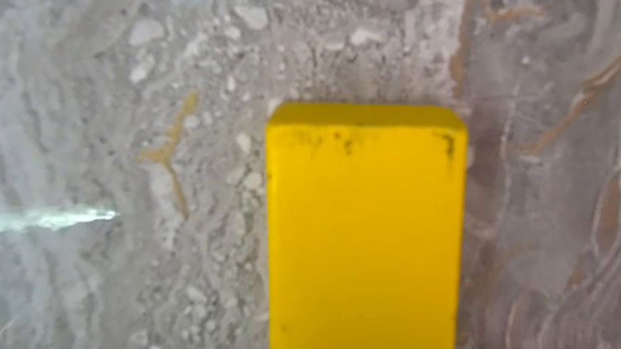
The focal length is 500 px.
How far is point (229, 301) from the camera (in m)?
0.092
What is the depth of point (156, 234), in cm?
8.8
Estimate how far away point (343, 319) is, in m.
0.078
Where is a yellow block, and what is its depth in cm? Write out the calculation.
Pixel: (365, 166)
Edge pixels: (270, 336), (454, 336)
Span in pixels = 454 - 270 = 184 px
Real span ~ 2.9 cm
Depth = focal length * real span / span in pixels = 500 * 2.9 / 184 = 7.9 cm
